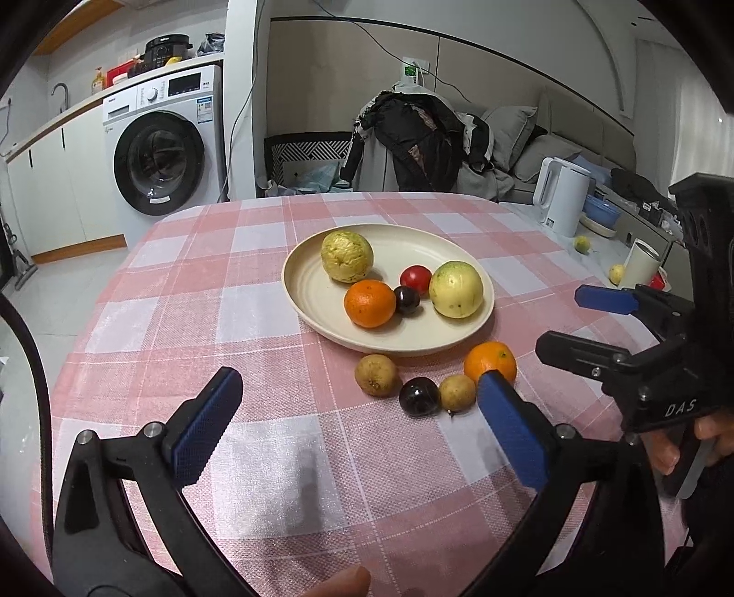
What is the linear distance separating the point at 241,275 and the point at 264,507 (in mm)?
224

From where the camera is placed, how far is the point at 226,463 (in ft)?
0.424

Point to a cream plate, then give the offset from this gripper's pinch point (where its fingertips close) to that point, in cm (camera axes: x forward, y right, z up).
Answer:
(321, 294), offset (12.5, -3.4, 2.9)

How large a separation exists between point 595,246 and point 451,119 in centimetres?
71.6

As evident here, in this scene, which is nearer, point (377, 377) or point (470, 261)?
point (377, 377)

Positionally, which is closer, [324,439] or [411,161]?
[324,439]

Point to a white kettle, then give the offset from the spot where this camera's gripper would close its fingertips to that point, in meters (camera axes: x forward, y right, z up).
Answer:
(562, 195), offset (0.501, 0.591, 0.301)

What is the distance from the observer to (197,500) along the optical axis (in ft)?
0.346

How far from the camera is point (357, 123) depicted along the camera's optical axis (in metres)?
0.964

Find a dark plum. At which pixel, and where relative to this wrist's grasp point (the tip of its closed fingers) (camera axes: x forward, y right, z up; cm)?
(407, 299), offset (10.1, 4.0, 2.5)

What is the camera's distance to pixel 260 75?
100.9cm

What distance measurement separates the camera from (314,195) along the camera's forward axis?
19.01 inches

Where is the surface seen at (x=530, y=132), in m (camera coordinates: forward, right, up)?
(1.131, 0.908, 0.821)

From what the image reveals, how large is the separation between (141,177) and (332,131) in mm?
1086

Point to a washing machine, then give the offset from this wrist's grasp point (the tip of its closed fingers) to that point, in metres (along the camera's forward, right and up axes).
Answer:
[161, 152], offset (0.893, -0.978, 0.704)

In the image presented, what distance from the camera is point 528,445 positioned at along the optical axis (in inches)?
2.50

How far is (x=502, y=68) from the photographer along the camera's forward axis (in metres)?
1.296

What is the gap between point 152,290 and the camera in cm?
24.6

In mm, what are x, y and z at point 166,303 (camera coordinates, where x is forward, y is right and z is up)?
(233, -191, -16)

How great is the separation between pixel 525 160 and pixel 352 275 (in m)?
1.484

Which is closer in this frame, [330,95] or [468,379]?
[468,379]
